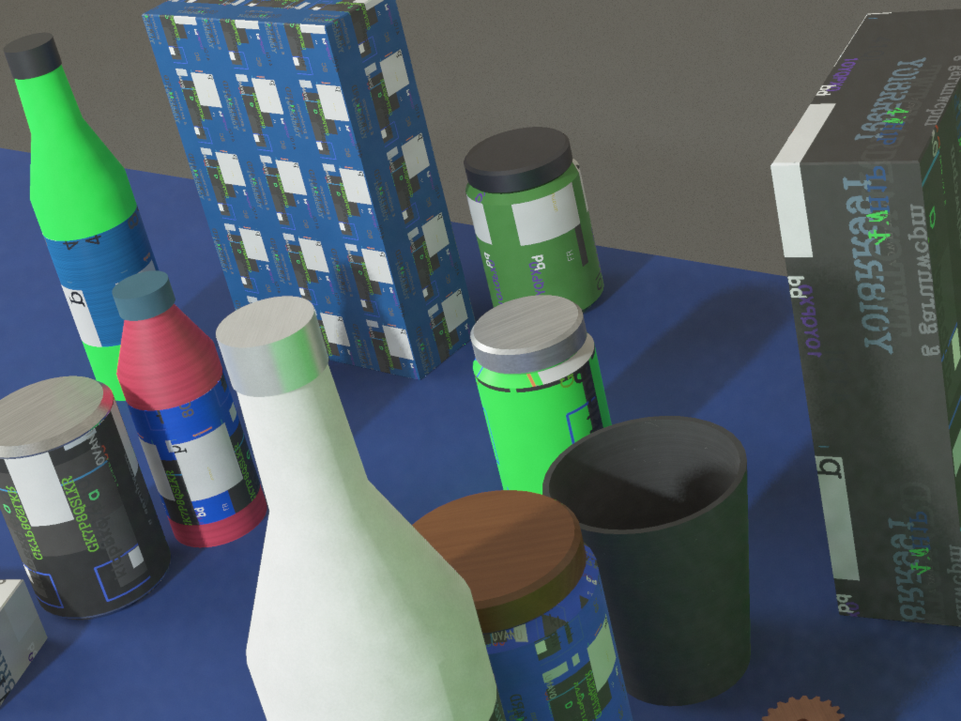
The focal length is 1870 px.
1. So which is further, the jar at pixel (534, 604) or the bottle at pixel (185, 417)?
The bottle.
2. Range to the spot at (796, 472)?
Roughly 0.960 m.
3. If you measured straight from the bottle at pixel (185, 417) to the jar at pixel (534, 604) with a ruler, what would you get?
Roughly 0.360 m.
